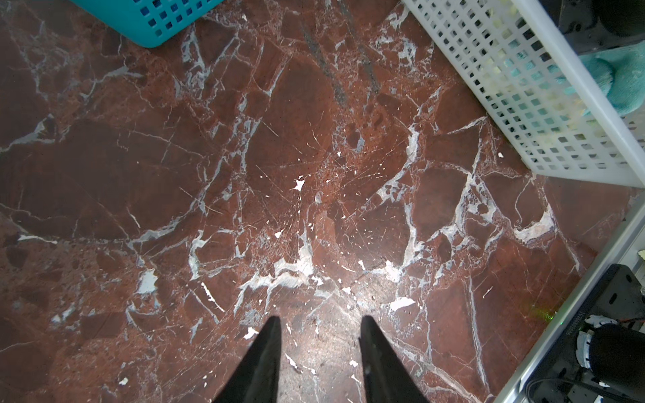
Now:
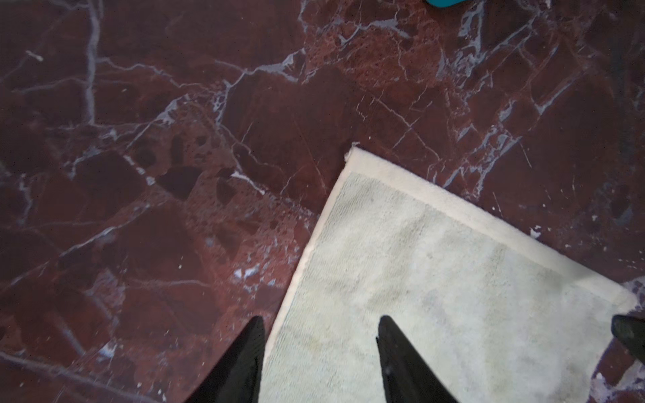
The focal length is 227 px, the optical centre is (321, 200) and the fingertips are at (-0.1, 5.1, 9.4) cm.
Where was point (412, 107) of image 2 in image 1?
[165, 127]
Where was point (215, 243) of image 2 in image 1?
[23, 303]
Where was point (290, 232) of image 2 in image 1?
[93, 264]
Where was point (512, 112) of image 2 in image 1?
[248, 102]
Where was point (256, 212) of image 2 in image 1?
[55, 260]
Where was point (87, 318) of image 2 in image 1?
out of view
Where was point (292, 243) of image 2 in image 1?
[99, 272]
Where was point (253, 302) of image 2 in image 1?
[80, 337]
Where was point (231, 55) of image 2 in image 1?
out of view
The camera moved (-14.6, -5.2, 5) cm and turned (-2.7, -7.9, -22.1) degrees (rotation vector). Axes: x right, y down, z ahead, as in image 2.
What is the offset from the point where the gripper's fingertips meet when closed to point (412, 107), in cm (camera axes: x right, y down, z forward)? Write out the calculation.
Same point in image 1: (165, 127)
Lens distortion: small
Without the rotation = (165, 127) rotated by (2.7, 7.9, 22.1) degrees = (242, 76)
Disparity in x = 242 - 412 = -170 px
Pixels from centre = 242 - 321 = -79 px
Depth = (focal length × move right - pixels from centre × move ahead) / disparity = (227 × (-14.6) - (-79) × 5) / (-170) = (-3314.2 - (-395)) / (-170) = -2919.2 / (-170) = 17.2 cm
Right of the camera ≈ 7.0 cm
Down from the camera ≈ -6.6 cm
Offset = (right, down, depth) - fingertips = (7.0, -6.6, 17.2) - (-0.1, 5.1, 9.4) = (7.1, -11.7, 7.8) cm
Between the fingers? no
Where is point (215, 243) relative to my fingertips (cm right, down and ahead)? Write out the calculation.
Same point in image 1: (23, 303)
Lens distortion: small
Without the rotation = (23, 303) rotated by (2.7, 7.9, 22.1) degrees = (86, 182)
Disparity in x = 86 - 215 = -129 px
Pixels from centre = 86 - 321 = -235 px
Depth = (focal length × move right - pixels from centre × move ahead) / disparity = (227 × (-14.6) - (-235) × 5) / (-129) = (-3314.2 - (-1175)) / (-129) = -2139.2 / (-129) = 16.6 cm
Right of the camera ≈ -7.7 cm
Down from the camera ≈ 2.9 cm
Offset = (right, down, depth) - fingertips = (-7.7, 2.9, 16.6) - (-0.1, 5.1, 9.4) = (-7.6, -2.2, 7.2) cm
Between the fingers? no
